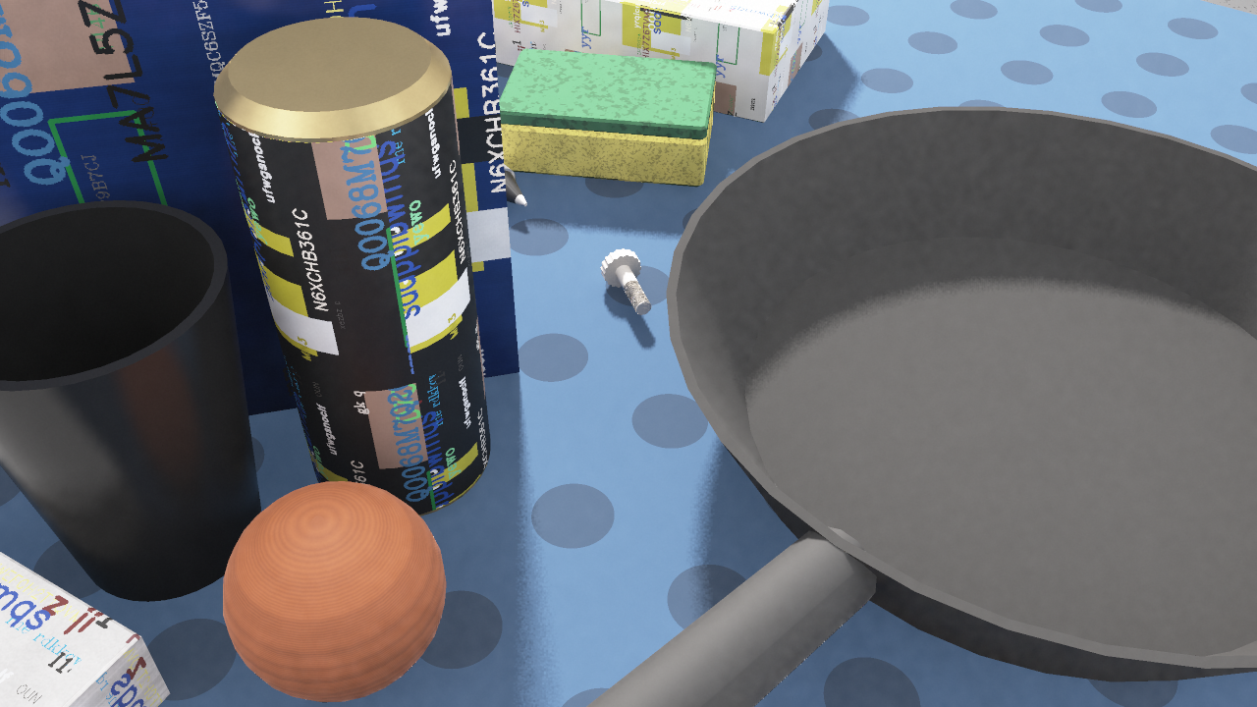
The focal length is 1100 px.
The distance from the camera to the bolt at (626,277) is 15 inches.
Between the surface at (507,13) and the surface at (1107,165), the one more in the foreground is the surface at (1107,165).
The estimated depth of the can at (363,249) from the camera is 10 inches.
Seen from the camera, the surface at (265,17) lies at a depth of 11 inches.
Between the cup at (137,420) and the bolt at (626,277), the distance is 7 inches.
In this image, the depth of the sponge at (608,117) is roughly 17 inches.
